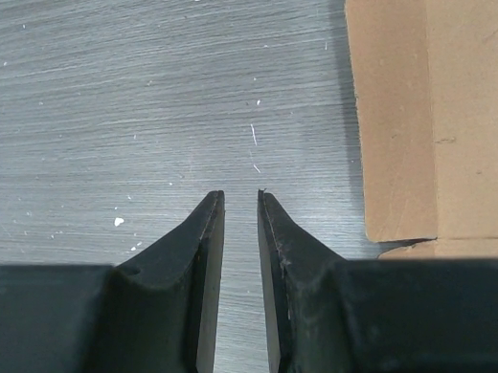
The approach depth from the fingertips to the flat cardboard at (459, 90) is about 9.8 cm.
